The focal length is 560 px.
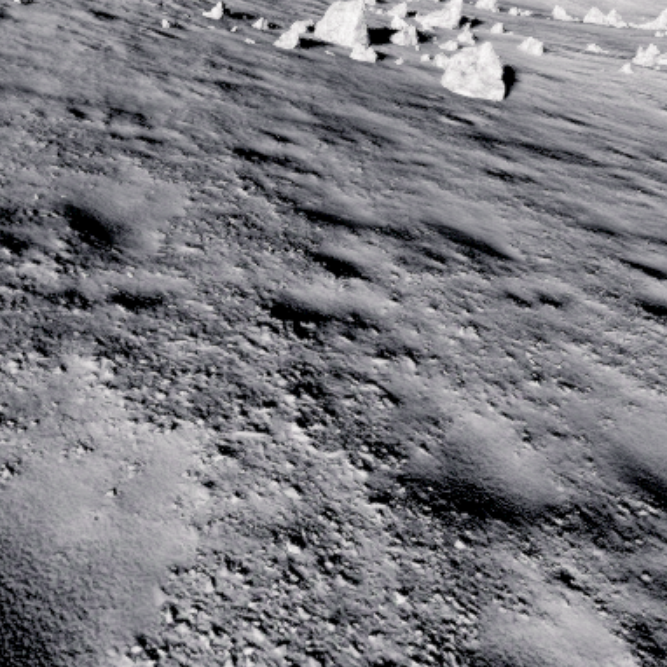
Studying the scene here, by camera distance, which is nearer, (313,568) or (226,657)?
(226,657)

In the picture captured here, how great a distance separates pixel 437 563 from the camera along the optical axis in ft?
10.2

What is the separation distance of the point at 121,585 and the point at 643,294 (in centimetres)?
599

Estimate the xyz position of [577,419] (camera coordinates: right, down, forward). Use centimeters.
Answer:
(193, 68, 425)

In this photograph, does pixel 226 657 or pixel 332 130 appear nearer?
pixel 226 657

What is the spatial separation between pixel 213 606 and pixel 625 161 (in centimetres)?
1157

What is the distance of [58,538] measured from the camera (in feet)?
9.77

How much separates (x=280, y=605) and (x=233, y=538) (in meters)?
0.45

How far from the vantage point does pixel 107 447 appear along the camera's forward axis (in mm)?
3481

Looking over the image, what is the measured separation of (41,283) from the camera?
4774mm

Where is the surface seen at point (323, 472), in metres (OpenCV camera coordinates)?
(-0.04, 0.86, 3.53)

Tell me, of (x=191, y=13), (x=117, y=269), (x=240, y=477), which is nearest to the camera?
(x=240, y=477)

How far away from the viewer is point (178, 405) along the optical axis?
384 centimetres

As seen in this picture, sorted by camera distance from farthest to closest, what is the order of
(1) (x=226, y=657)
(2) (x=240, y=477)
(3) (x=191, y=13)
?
(3) (x=191, y=13) → (2) (x=240, y=477) → (1) (x=226, y=657)

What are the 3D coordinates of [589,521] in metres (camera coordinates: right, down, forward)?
(1.64, 1.20, 3.46)

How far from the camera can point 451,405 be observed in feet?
13.8

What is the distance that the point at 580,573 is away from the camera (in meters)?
3.15

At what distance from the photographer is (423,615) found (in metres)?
2.85

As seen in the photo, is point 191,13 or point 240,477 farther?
point 191,13

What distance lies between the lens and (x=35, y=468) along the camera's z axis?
3.30 m

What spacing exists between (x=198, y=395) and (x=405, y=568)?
1805 millimetres

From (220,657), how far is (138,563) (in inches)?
25.3

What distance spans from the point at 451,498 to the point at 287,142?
22.5 feet
